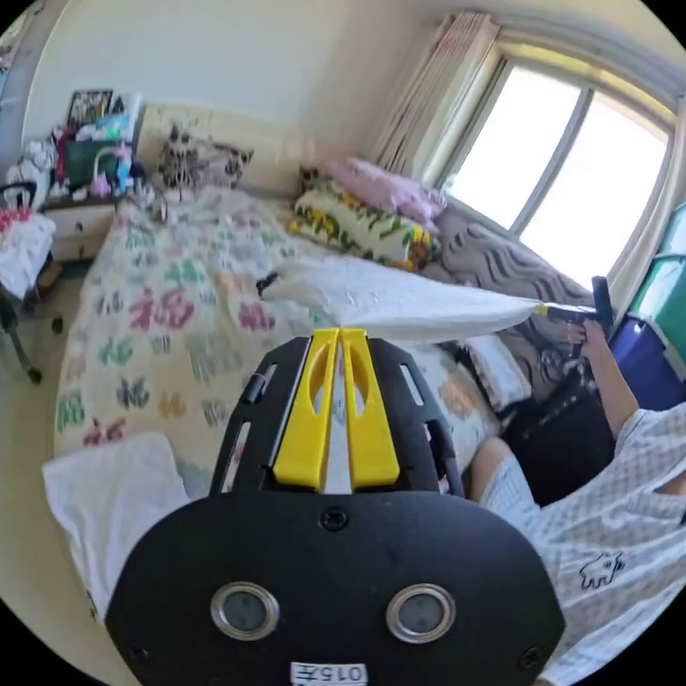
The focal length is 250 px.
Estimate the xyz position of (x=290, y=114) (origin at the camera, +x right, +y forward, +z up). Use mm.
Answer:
(-425, 1442, 1822)

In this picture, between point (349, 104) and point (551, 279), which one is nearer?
point (551, 279)

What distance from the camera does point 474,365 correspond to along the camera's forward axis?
0.965 metres

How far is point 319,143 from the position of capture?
5.688ft

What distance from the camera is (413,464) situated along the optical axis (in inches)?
2.55

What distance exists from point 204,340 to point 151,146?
161.0 cm

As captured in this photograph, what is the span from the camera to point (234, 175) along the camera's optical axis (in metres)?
1.393

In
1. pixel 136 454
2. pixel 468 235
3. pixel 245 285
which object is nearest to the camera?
pixel 136 454

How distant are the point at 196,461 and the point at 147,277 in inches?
26.53

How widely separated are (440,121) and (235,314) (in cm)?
197.0

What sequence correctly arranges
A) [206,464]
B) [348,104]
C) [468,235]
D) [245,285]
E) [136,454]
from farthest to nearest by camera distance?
[348,104]
[468,235]
[245,285]
[206,464]
[136,454]

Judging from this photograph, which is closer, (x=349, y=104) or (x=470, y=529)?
(x=470, y=529)

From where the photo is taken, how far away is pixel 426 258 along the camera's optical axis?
152.0 cm

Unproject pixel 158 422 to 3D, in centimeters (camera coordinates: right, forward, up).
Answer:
(-39.4, 43.5, -17.9)

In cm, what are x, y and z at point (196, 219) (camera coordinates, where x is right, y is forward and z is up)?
(-79.2, 108.7, 64.9)

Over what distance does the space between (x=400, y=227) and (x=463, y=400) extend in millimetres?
955

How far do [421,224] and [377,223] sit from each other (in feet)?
0.933

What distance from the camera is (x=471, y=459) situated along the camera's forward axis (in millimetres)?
710

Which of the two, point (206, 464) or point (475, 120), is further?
point (475, 120)

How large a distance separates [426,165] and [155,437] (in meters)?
2.208

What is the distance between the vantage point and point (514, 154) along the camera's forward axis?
1217 mm

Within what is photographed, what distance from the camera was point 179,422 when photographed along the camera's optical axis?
458 mm

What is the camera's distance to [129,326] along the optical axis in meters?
0.550
